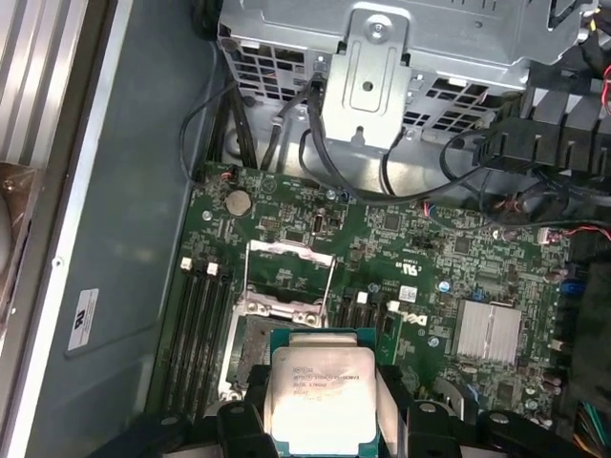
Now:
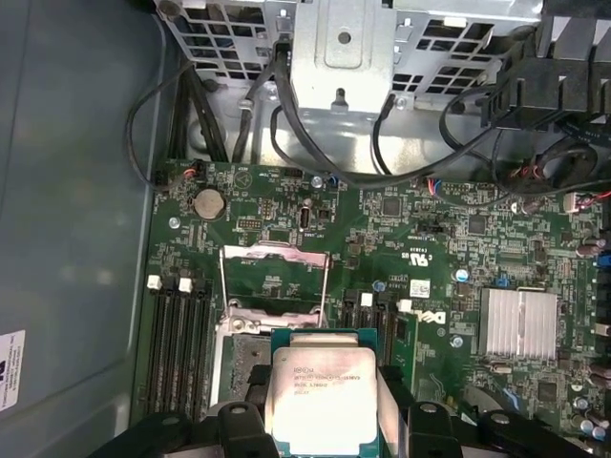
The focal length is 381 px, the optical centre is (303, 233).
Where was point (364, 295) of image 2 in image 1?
[360, 293]
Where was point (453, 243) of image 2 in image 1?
[440, 259]
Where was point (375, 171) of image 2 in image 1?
[381, 190]
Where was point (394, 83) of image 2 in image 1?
[406, 119]
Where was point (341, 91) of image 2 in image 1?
[360, 128]
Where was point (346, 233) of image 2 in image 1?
[350, 240]
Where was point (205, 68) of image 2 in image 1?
[247, 87]
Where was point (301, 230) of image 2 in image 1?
[313, 233]
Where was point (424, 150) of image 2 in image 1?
[425, 176]
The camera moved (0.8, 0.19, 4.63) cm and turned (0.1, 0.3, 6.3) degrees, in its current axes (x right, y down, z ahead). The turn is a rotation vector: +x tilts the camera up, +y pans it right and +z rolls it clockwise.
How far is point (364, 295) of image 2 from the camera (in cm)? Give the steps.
Same point in image 1: (360, 293)
Lens distortion: small
With the camera's turn undone = (360, 293) rotated by (-0.1, -0.3, -6.3) degrees = (364, 287)
Disparity in y = 287 − 295 = -8 px, too small to triangulate
Estimated depth ≈ 23.3 cm
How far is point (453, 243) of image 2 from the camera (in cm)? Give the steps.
Same point in image 1: (440, 259)
Lens distortion: small
With the camera's turn undone = (440, 259) rotated by (-0.1, -0.3, -6.3) degrees = (440, 245)
Disparity in x = 440 − 453 = -13 px
Pixels from centre = 440 − 303 = 137 px
Depth = (focal length × move right − pixels from centre × move ahead) ÷ disparity = (381 × 0.8 − 137 × 4.63) ÷ (-13) = (304.8 − 634.31) ÷ (-13) = -329.51 ÷ (-13) = 25.3 cm
